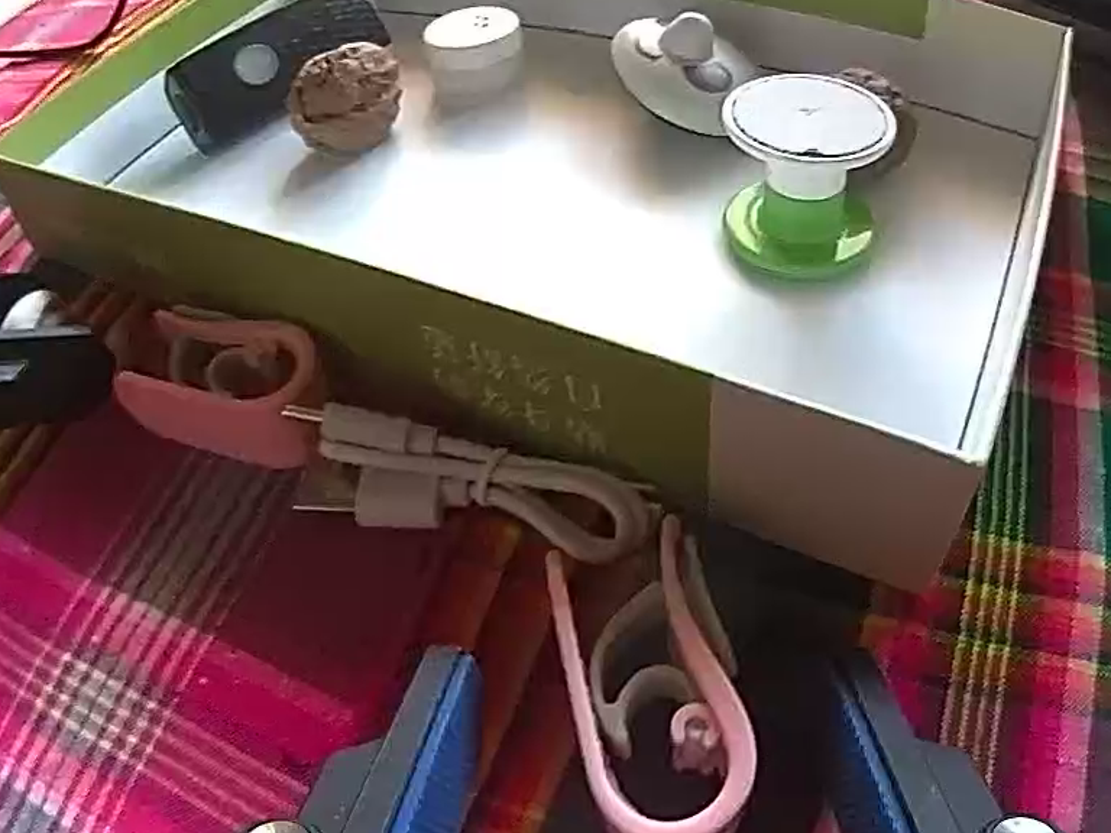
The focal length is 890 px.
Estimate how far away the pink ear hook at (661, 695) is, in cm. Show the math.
Physical span: about 2.3 cm
Opposite edges: (573, 719), (731, 677)
Span in pixels = sqrt((731 - 573)^2 + (719 - 677)^2) = 163 px
Depth = focal length * physical span / span in pixels = 890 * 2.3 / 163 = 12.6 cm
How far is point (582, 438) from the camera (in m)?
0.14
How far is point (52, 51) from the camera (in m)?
0.30
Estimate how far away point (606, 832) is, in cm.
11.5
